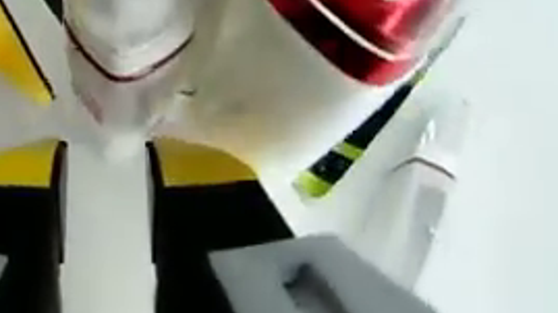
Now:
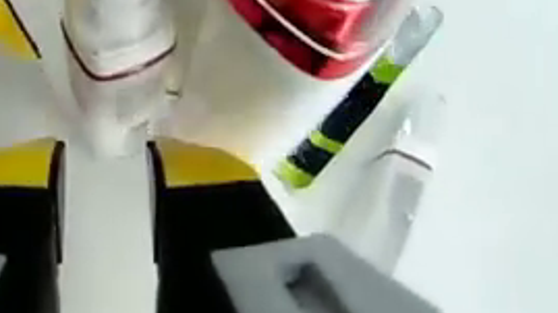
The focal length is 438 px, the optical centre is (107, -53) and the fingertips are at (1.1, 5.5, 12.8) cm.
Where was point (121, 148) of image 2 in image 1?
[130, 151]
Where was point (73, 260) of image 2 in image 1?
[75, 260]
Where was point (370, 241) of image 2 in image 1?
[390, 255]
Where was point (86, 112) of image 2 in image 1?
[93, 115]
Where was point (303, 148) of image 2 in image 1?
[326, 156]
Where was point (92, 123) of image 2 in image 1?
[99, 125]
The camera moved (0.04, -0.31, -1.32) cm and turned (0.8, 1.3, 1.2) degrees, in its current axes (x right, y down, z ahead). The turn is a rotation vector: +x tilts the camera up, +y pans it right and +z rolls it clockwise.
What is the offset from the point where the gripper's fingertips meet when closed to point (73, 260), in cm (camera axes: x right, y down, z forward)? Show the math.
In image 1: (75, 260)
Lens distortion: too large to triangulate
Depth: about 14.0 cm
Right of the camera: about -1.3 cm
Down from the camera: about 12.3 cm
From the fingertips = (right, down, depth) - fingertips = (-1.3, 12.3, 14.0) - (1.1, 5.5, 12.8) = (-2.4, 6.8, 1.2) cm
Is that point where the fingertips would close? no
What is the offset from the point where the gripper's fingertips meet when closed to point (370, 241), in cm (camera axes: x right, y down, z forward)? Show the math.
In image 1: (390, 255)
Lens distortion: too large to triangulate
Depth: about 11.3 cm
Right of the camera: about 9.8 cm
Down from the camera: about 11.0 cm
From the fingertips = (right, down, depth) - fingertips = (9.8, 11.0, 11.3) - (1.1, 5.5, 12.8) = (8.7, 5.5, -1.5) cm
Is that point where the fingertips would close? no
